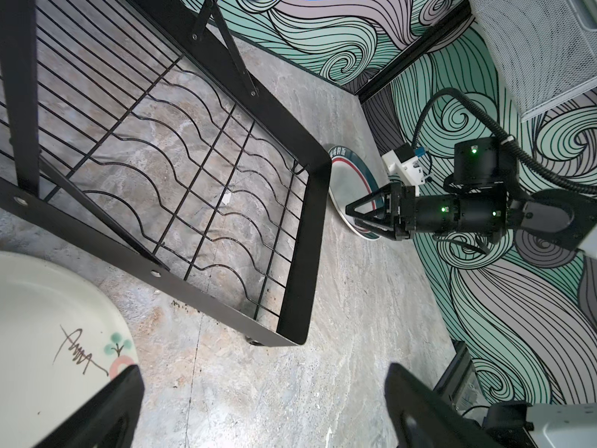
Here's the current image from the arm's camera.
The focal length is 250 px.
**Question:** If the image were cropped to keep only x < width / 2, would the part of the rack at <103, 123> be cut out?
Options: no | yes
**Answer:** no

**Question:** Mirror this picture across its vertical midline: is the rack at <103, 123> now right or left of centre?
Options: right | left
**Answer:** right

